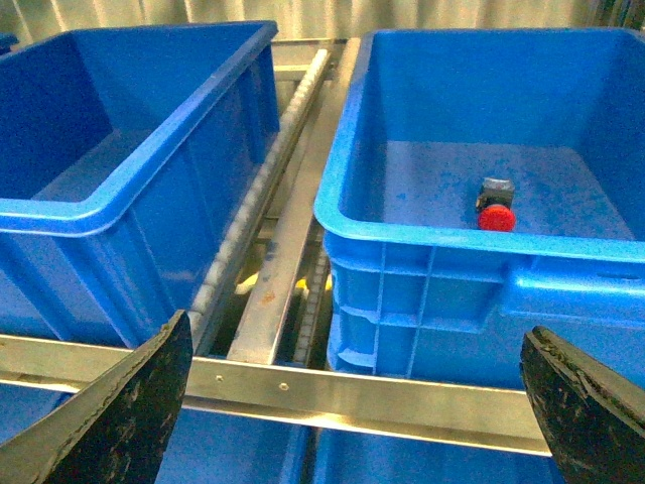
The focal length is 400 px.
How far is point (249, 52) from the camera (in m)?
0.495
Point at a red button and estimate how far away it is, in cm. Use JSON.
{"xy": [496, 217], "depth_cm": 44.5}
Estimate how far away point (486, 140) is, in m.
0.622
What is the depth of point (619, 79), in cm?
49.5
